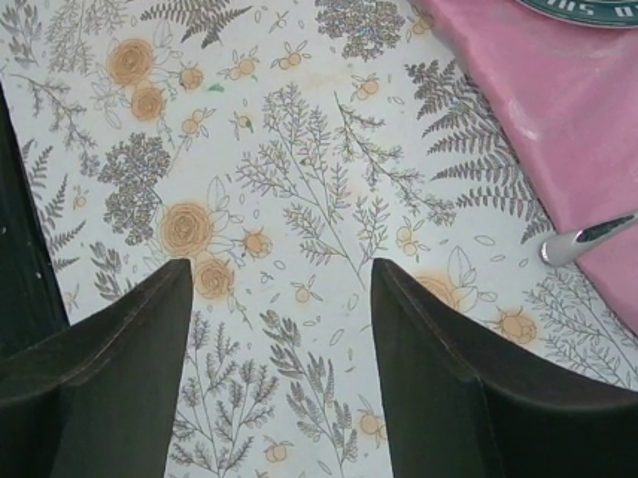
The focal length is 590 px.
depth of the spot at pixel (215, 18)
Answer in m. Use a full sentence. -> The spot at pixel (215, 18) appears at a camera distance of 0.436 m.
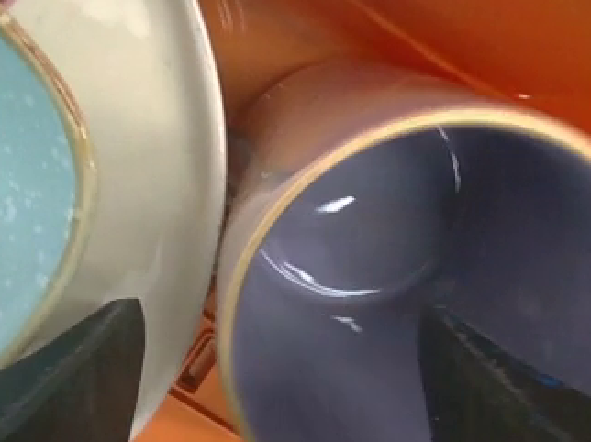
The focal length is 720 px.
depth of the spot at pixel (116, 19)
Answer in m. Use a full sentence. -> The spot at pixel (116, 19) appears at a camera distance of 0.149 m.
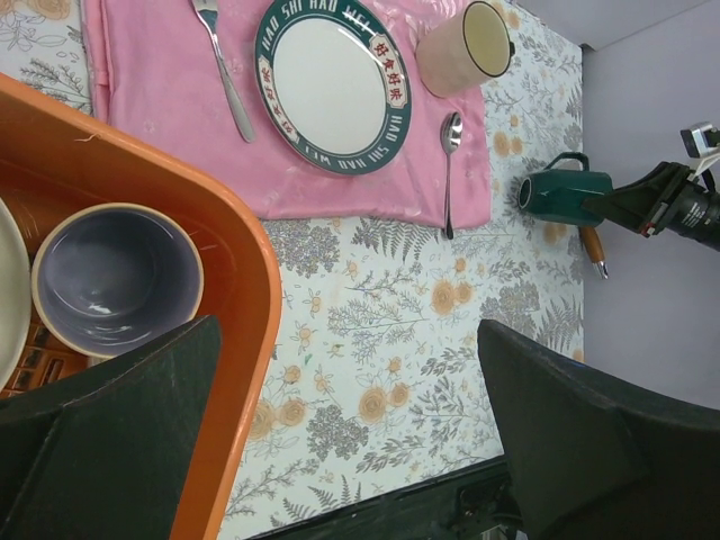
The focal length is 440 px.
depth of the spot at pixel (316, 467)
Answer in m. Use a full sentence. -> The spot at pixel (316, 467) appears at a camera distance of 0.473 m.
